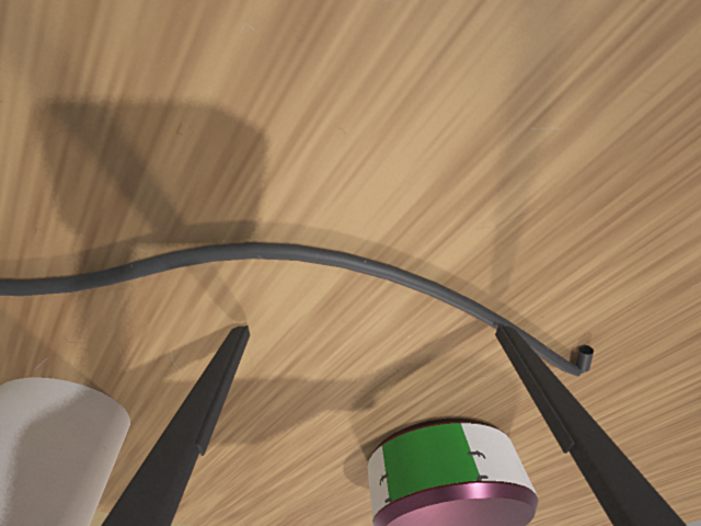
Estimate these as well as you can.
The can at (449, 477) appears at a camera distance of 13.1 centimeters.
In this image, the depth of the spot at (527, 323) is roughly 11.9 centimeters.
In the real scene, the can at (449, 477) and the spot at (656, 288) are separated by 11.4 centimeters, point to point.
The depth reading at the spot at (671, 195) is 9.0 centimeters.
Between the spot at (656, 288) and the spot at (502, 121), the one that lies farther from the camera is the spot at (656, 288).
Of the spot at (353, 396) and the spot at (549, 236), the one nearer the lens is the spot at (549, 236).
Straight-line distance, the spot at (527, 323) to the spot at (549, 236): 4.1 centimeters.
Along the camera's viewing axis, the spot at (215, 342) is 11.5 centimeters out.
